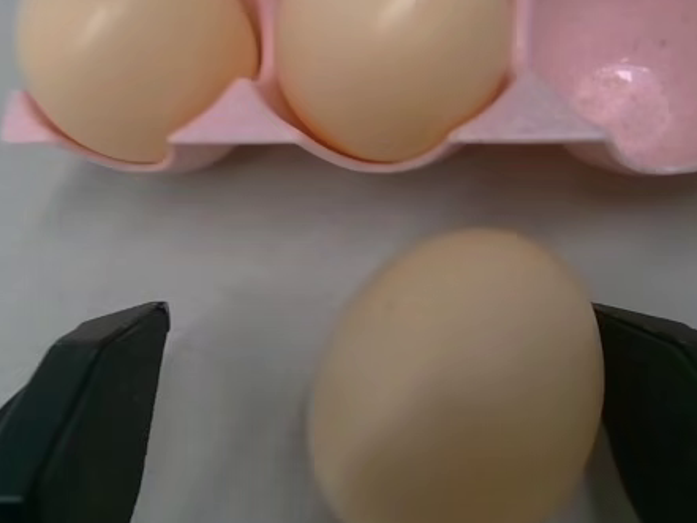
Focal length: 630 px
Distance of the surface at (78, 15) relative to the loose egg at pixel (457, 394)? Roughly is fine. 8 cm
Distance of the surface at (100, 348) relative to the surface at (386, 384)? Roughly is fine. 3 cm
Distance of the surface at (210, 184) relative to the surface at (239, 212)? Roughly is fine. 1 cm
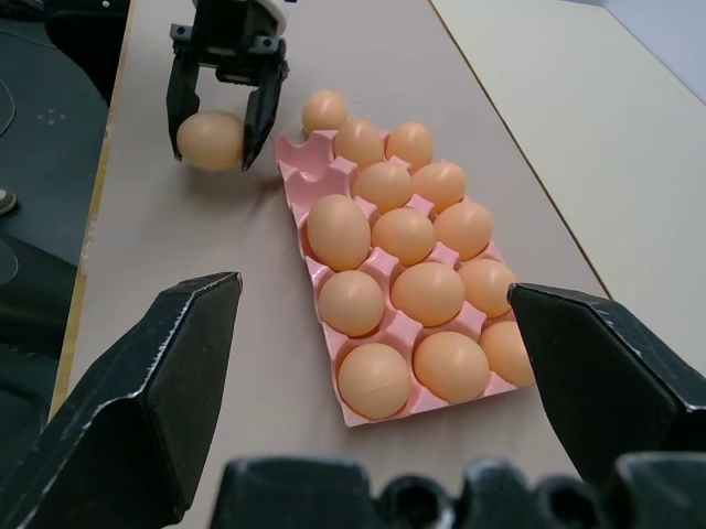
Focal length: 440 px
Distance of the surface at (462, 207) relative to the loose eggs at pixel (403, 234)? Roughly is fine. 6 cm
Distance of the surface at (137, 90) relative to the surface at (339, 430)? Roughly is fine. 33 cm
Distance of the surface at (597, 462) relative to the surface at (28, 273)? Roughly is fine. 48 cm
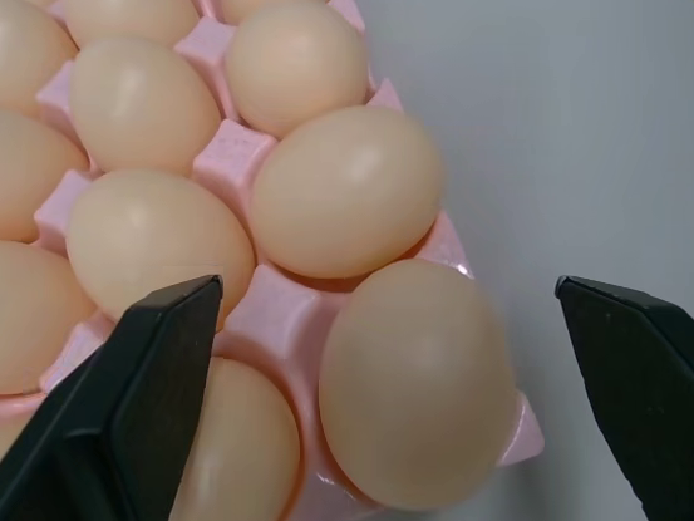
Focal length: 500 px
Distance of the corner egg at pixel (417, 383) relative to the surface at (163, 113)? Roughly is fine. 9 cm
Distance of the surface at (442, 170) relative to the surface at (186, 504)? Roughly is fine. 9 cm
Distance of the surface at (198, 142) relative to the surface at (390, 197)? Roughly is fine. 6 cm
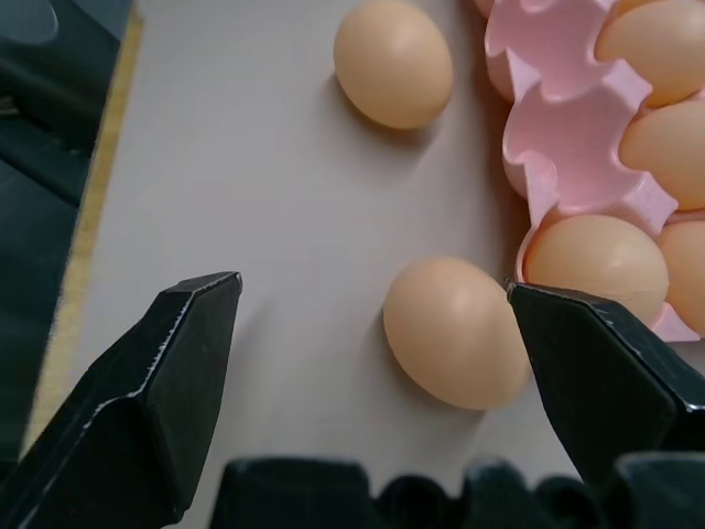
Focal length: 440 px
Distance of the corner egg at pixel (456, 332) relative to the surface at (658, 353)? Roughly is fine. 6 cm
Distance of the surface at (684, 140) relative to the surface at (353, 131)? Roughly is fine. 12 cm
Distance of the surface at (160, 42) relative to the surface at (549, 141)? Roughly is fine. 15 cm
